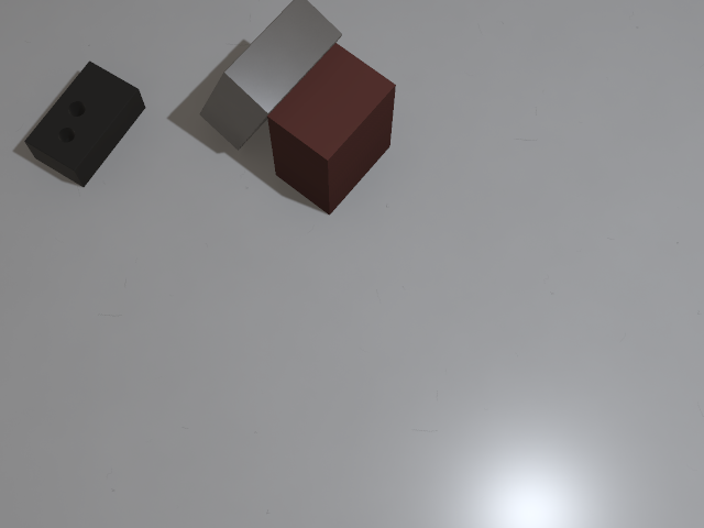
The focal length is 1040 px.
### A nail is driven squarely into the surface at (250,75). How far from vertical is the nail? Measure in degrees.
Approximately 21 degrees

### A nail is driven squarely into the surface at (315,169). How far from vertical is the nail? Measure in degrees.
Approximately 90 degrees

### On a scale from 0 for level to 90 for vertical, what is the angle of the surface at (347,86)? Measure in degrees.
Approximately 0 degrees

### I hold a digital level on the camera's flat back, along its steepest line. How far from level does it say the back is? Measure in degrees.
Approximately 20 degrees

